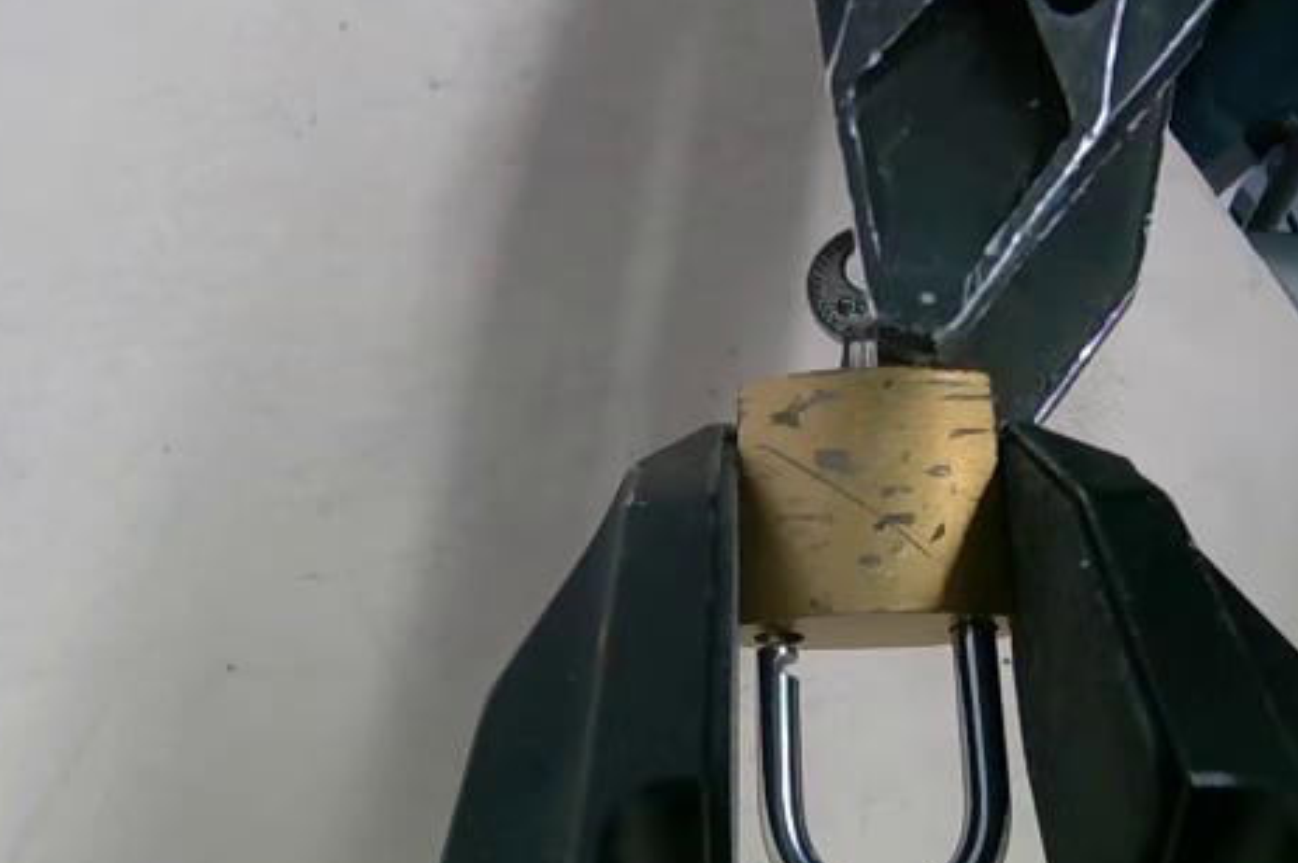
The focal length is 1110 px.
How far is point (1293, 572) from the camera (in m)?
0.206
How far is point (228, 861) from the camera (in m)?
0.147
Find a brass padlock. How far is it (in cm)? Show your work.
Position in the image: (873, 544)
Edges: (761, 657), (997, 653)
Apparent size = √((997 − 761)² + (657 − 653)²) = 236 px
Real size ≈ 1.9 cm
Distance = focal length × real size ÷ apparent size = 1110 × 1.9 ÷ 236 = 8.9 cm
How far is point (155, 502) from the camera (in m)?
0.167
